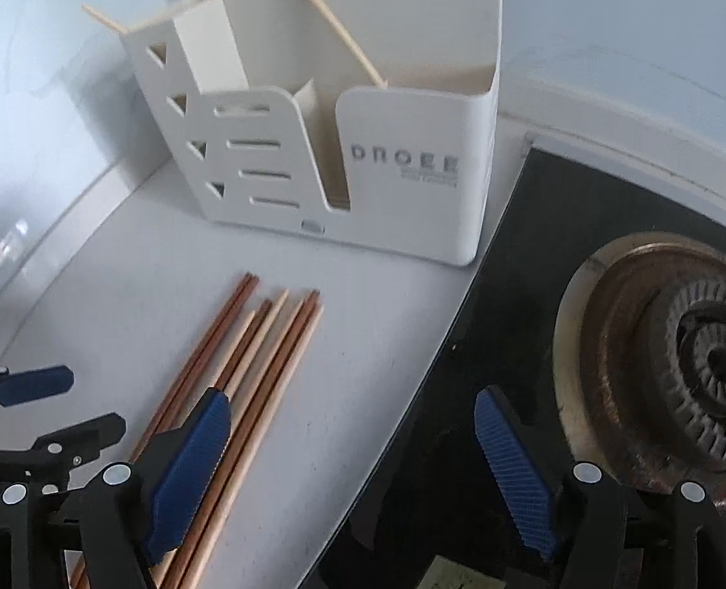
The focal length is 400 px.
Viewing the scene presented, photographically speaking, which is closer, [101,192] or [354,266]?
[354,266]

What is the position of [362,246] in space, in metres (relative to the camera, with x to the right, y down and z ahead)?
(-0.001, -0.031, 0.256)

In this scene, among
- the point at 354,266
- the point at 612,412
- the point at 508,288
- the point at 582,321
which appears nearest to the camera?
the point at 612,412

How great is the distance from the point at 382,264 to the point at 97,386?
0.215m

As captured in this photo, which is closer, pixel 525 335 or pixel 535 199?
pixel 525 335

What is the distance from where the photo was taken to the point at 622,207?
243mm

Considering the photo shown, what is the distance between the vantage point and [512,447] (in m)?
0.085

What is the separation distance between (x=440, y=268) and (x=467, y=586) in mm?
181

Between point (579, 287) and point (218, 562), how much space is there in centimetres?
25.1

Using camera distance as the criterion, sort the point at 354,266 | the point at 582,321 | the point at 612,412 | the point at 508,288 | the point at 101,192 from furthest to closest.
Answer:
the point at 101,192 > the point at 354,266 > the point at 508,288 > the point at 582,321 > the point at 612,412

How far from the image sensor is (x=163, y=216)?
31.7cm

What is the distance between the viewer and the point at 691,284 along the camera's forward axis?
0.173 m

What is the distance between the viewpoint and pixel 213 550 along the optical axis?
0.538ft

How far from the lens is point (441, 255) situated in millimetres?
237

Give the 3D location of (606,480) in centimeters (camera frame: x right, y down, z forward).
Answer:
(5.1, 3.9, 6.6)

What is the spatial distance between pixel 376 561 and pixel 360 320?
13.3cm

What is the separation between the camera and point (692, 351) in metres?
0.160

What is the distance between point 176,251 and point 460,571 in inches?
11.29

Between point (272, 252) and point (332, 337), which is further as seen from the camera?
point (272, 252)

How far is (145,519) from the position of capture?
0.061 meters

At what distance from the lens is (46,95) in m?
0.231

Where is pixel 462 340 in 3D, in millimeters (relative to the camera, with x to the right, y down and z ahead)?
(54, 25, 209)

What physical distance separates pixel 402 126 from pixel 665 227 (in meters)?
0.213
